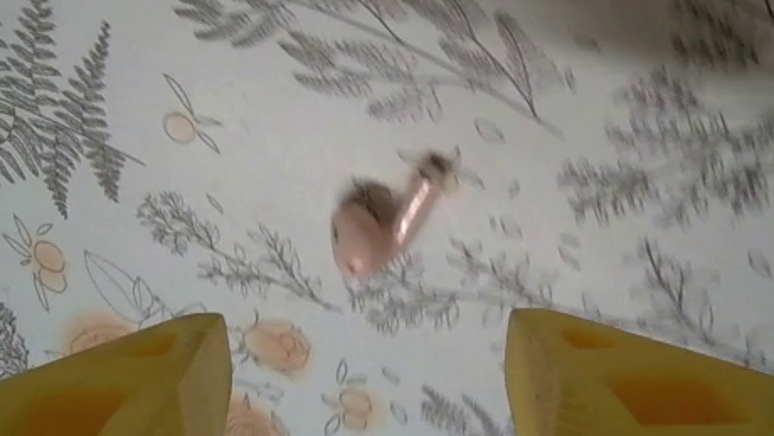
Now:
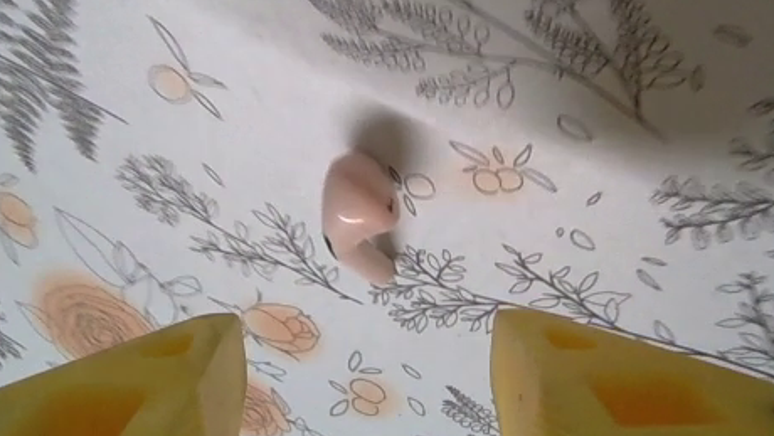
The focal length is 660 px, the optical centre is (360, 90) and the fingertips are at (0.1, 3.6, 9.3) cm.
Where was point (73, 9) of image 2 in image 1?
[104, 72]
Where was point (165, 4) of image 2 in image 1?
[175, 62]
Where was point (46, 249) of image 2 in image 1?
[74, 293]
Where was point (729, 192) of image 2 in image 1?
[614, 172]
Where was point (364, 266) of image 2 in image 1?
[341, 274]
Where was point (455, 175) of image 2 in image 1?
[405, 182]
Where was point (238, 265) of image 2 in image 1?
[237, 287]
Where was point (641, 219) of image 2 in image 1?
[553, 204]
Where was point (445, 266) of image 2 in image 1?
[406, 265]
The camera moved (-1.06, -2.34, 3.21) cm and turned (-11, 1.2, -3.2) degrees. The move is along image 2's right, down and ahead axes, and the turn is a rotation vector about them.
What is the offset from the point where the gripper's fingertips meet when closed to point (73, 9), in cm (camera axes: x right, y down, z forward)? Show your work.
Same point in image 1: (104, 72)
Lens distortion: small
Corrected for the turn = (104, 72) rotated by (11, -1.2, 3.2) degrees = (86, -73)
Disparity in y = -73 − 9 = -82 px
Pixels from centre = -73 − 90 = -163 px
Depth = (focal length × move down − pixels from centre × move ahead) ÷ disparity = (660 × (-2.34) − (-163) × 3.21) ÷ (-82) = (-1544.4 − (-523.23)) ÷ (-82) = -1021.17 ÷ (-82) = 12.5 cm
Right of the camera = (x − centre x) × depth ÷ focal length = (73 − 360) × 12.5 ÷ 660 = -5.4 cm
Down from the camera = (y − centre y) × depth ÷ focal length = (9 − 90) × 12.5 ÷ 660 = -1.5 cm
Offset = (right, down, depth) − fingertips = (-5.4, -1.5, 12.5) − (0.1, 3.6, 9.3) = (-5.5, -5.1, 3.2) cm
Between the fingers? no
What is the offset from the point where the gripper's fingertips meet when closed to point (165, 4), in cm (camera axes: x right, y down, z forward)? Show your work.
Same point in image 1: (175, 62)
Lens distortion: small
Corrected for the turn = (175, 62) rotated by (11, -1.2, 3.2) degrees = (160, -79)
Disparity in y = -79 − 4 = -83 px
Pixels from centre = -79 − 90 = -169 px
Depth = (focal length × move down − pixels from centre × move ahead) ÷ disparity = (660 × (-2.34) − (-169) × 3.21) ÷ (-83) = (-1544.4 − (-542.49)) ÷ (-83) = -1001.91 ÷ (-83) = 12.1 cm
Right of the camera = (x − centre x) × depth ÷ focal length = (165 − 360) × 12.1 ÷ 660 = -3.6 cm
Down from the camera = (y − centre y) × depth ÷ focal length = (4 − 90) × 12.1 ÷ 660 = -1.6 cm
Offset = (right, down, depth) − fingertips = (-3.6, -1.6, 12.1) − (0.1, 3.6, 9.3) = (-3.7, -5.2, 2.8) cm
Between the fingers? no
